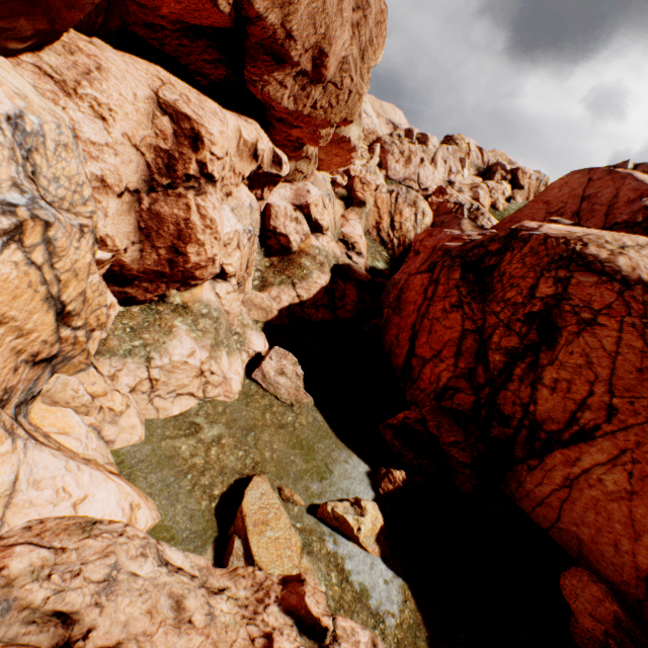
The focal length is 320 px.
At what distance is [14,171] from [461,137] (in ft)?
255

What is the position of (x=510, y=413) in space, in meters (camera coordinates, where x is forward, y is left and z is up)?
(15.24, -8.79, -4.22)

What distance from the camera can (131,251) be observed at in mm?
11062

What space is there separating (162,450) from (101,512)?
3688mm

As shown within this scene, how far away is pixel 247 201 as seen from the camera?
1702cm

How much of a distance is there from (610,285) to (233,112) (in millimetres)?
19070

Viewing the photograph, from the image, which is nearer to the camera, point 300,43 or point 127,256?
point 127,256

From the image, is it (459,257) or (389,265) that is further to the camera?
(389,265)

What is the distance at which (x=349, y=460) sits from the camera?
569 inches

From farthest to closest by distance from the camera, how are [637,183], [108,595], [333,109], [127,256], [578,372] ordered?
[637,183], [333,109], [578,372], [127,256], [108,595]

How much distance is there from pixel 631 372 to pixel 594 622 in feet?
29.1

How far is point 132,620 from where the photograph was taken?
19.8ft

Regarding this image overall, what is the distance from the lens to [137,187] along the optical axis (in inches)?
419

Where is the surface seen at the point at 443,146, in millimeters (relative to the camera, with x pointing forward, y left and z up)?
(59375, -21987, 32563)

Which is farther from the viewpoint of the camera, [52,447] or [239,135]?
[239,135]

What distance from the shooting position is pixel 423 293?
20.9 meters

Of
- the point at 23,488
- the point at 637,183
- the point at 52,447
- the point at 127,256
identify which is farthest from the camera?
the point at 637,183

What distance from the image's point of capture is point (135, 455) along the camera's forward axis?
11141 mm

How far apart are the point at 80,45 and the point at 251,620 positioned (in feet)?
50.4

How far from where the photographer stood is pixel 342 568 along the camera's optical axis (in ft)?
34.6

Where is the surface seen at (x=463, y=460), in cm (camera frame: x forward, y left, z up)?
(1473, -633, -619)

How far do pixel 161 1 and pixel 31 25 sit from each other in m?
7.34

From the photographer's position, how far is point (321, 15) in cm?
1423
